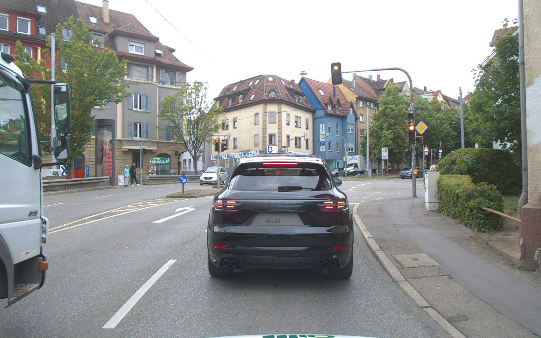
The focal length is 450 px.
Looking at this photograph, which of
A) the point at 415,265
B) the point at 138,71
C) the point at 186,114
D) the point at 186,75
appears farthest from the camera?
the point at 186,75

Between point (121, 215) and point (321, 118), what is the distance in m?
66.8

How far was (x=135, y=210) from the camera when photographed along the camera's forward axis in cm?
1493

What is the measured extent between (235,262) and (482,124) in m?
14.8

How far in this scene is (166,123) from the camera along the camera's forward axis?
185ft

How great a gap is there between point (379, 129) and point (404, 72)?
45.8 meters

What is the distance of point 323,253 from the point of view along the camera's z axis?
5.51 m

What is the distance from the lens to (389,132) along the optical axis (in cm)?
6307

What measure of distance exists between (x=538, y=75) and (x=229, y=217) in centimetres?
467

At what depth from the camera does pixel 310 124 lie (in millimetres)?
78133

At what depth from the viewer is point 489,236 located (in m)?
8.08

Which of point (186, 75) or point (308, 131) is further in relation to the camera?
point (308, 131)

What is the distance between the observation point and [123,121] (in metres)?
52.8

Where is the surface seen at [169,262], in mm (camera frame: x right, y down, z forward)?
(-1657, 1435, 7136)

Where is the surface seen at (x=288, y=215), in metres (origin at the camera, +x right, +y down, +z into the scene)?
(0.17, 0.57, 5.51)

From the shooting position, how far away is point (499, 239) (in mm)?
7663

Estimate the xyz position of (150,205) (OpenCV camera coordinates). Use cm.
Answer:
(-460, 138, 1680)

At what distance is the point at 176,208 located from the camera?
16.0 metres

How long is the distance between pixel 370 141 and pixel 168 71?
29182mm

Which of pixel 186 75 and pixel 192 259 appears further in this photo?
pixel 186 75

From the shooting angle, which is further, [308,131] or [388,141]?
[308,131]

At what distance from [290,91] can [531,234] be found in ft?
225

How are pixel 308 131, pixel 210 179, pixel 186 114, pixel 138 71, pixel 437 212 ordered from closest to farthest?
pixel 437 212 → pixel 210 179 → pixel 186 114 → pixel 138 71 → pixel 308 131
